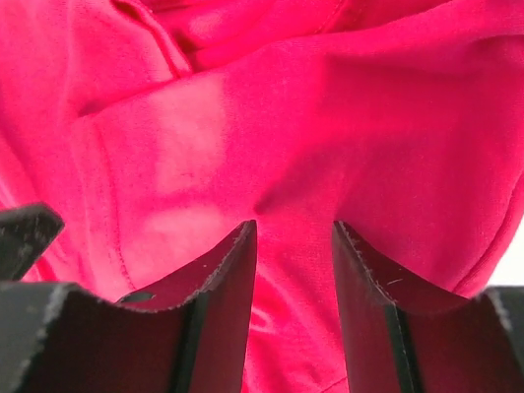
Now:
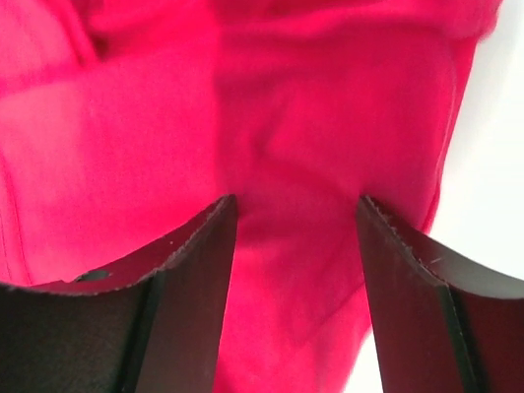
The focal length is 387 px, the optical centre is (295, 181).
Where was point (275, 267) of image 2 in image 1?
[476, 168]
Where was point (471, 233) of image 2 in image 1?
out of view
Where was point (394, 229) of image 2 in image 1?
on the gripper
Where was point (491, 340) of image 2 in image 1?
on the gripper
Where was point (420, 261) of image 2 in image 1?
on the gripper
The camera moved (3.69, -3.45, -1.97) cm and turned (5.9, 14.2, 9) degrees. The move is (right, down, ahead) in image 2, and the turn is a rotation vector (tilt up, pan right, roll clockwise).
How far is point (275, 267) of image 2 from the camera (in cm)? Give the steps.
In image 1: (476, 168)
Lens distortion: small
Corrected for the turn = (476, 168) rotated by (-5.9, -14.2, -9) degrees = (369, 189)
Parallax in x = 369 - 275 = 94 px
Pixels from centre = 369 - 295 = 74 px
Depth = (focal length × move right - pixels from centre × move ahead) / parallax = (387 × 3.69 - 74 × (-1.97)) / 94 = (1428.03 - (-145.78)) / 94 = 1573.81 / 94 = 16.7 cm
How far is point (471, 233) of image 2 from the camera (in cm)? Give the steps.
In image 1: out of view, so can't triangulate
Estimated depth ≈ 16.3 cm
